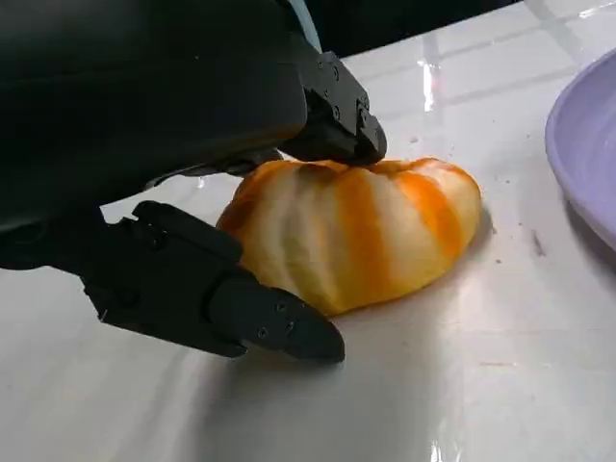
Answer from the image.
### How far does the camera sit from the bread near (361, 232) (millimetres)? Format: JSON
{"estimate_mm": 130}

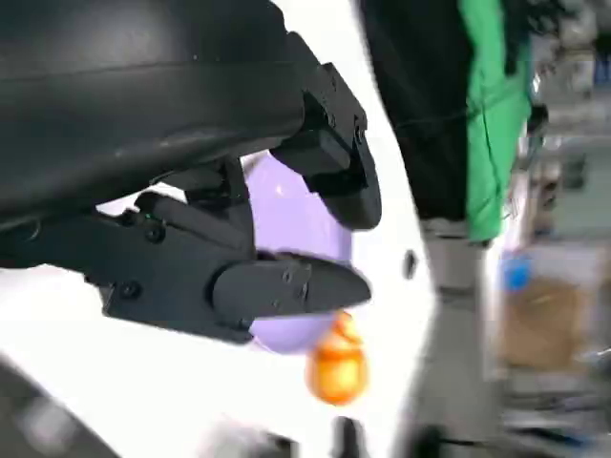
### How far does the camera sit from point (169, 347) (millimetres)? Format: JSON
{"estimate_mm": 270}

